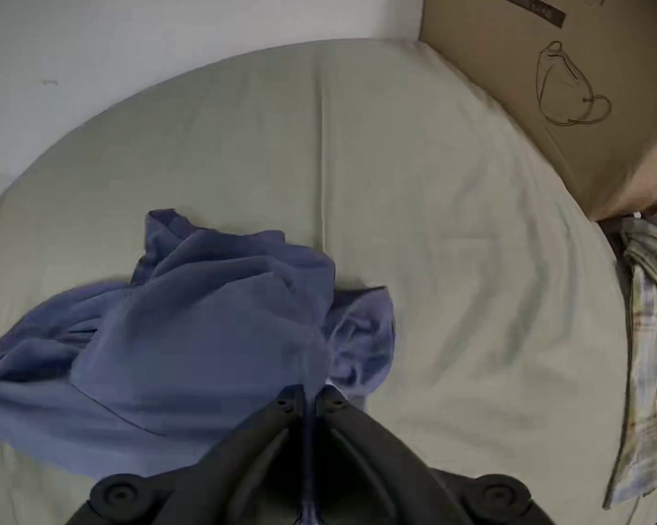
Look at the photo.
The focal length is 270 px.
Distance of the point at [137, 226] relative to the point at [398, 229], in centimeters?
27.5 centimeters
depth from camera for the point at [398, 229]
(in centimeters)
23.2 centimeters
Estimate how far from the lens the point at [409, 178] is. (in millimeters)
260 millimeters
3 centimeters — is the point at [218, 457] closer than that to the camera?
no
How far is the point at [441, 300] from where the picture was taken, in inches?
8.0 inches
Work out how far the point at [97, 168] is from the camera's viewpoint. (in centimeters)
30.5 centimeters
